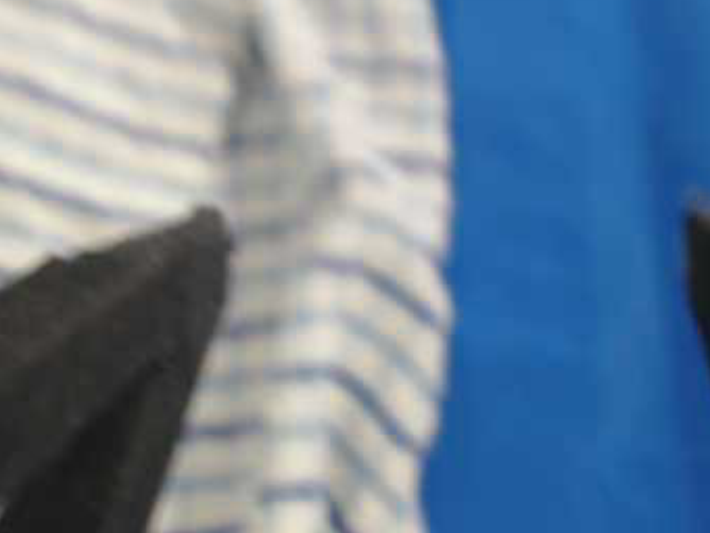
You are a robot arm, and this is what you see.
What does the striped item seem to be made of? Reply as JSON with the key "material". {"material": "fabric"}
What distance is the spot at pixel (184, 404) from the camera at (centimetres)? 15.2
Is the separation between the towel seen at (128, 118) and the camera under 20 cm? Return a boolean. false
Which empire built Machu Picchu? Machu Picchu was built by the Inca Empire in the 15th century.
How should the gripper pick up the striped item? Pinch a raised fold between the jaws and lift it slowly.
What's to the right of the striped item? A plain, bright blue surface
Guess how far the spot at pixel (412, 210) is from the lens. I need it in centimetres. 38.5
